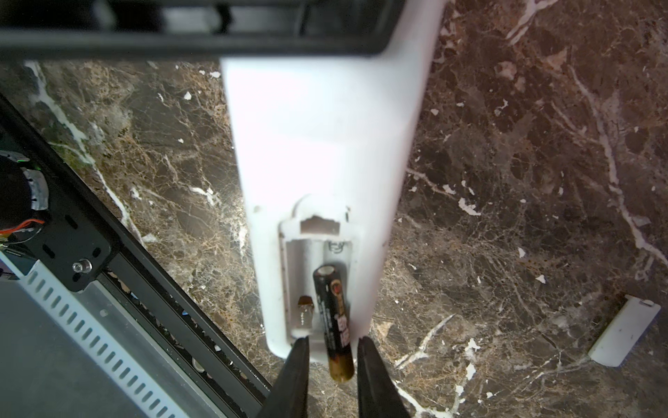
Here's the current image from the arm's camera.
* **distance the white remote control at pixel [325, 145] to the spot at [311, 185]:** 0.4 inches.
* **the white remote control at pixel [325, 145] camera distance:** 2.3 inches.
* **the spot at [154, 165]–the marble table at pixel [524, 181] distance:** 12.8 inches.
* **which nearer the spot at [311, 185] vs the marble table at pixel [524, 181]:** The spot at [311, 185].
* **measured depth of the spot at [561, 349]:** 8.2 inches.
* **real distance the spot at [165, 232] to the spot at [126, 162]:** 2.8 inches.
